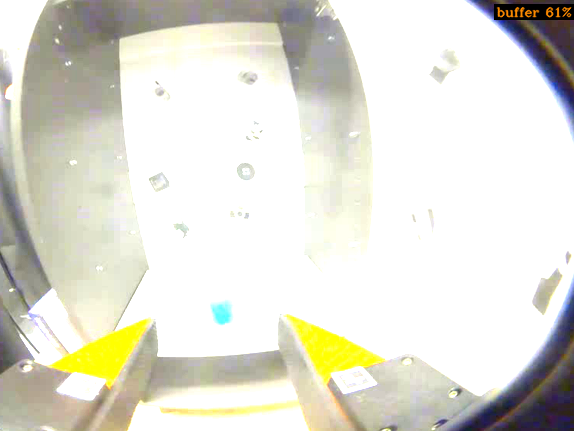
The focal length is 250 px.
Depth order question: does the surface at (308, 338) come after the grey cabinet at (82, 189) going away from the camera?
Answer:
No
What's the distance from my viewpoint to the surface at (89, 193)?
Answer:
Maybe 26.1 centimetres.
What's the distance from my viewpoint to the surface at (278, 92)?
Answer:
Estimated at 47.7 centimetres.
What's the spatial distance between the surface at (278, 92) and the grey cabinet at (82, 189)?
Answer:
roughly 42.8 centimetres
